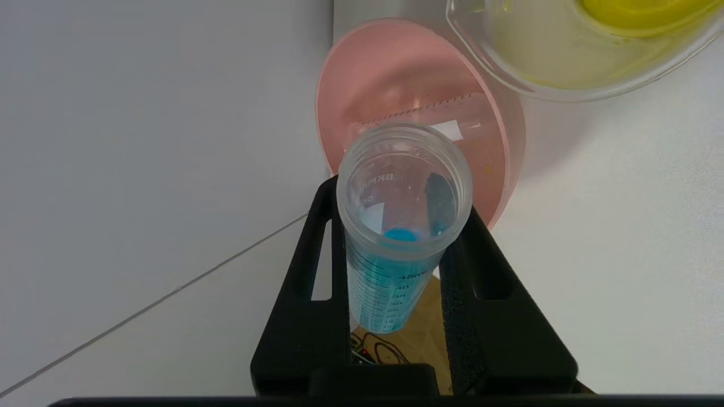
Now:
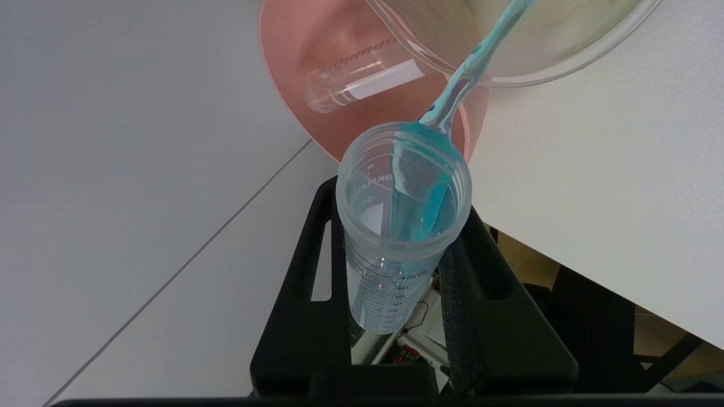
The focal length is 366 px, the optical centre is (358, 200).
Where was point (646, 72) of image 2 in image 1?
[661, 163]
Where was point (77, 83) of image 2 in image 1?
[146, 78]
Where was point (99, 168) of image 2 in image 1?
[130, 162]
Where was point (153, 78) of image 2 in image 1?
[209, 97]
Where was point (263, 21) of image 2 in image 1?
[327, 65]
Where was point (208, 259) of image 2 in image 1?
[191, 296]
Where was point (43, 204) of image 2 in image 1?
[64, 180]
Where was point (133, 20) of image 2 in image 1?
[213, 43]
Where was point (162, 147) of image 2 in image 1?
[192, 163]
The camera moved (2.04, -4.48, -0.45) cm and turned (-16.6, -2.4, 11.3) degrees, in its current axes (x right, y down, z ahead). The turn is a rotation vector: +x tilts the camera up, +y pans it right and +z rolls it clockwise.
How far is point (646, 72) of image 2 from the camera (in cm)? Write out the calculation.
In image 1: (661, 163)
Lens distortion: small
Corrected for the turn = (661, 163) rotated by (16.6, 2.4, -11.3) degrees = (695, -26)
Disparity in y = -26 - 72 = -98 px
Pixels from centre = -26 - 200 = -226 px
Depth = (focal length * move down - pixels from centre * move ahead) / disparity = (366 * (-4.48) - (-226) * (-0.45)) / (-98) = (-1639.68 - 101.7) / (-98) = -1741.38 / (-98) = 17.8 cm
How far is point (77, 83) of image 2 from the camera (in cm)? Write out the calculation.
In image 1: (146, 78)
Lens distortion: small
Corrected for the turn = (146, 78) rotated by (16.6, 2.4, -11.3) degrees = (107, 1)
Disparity in y = 1 - 83 = -82 px
Pixels from centre = 1 - 200 = -199 px
Depth = (focal length * move down - pixels from centre * move ahead) / disparity = (366 * (-4.48) - (-199) * (-0.45)) / (-82) = (-1639.68 - 89.55) / (-82) = -1729.23 / (-82) = 21.1 cm
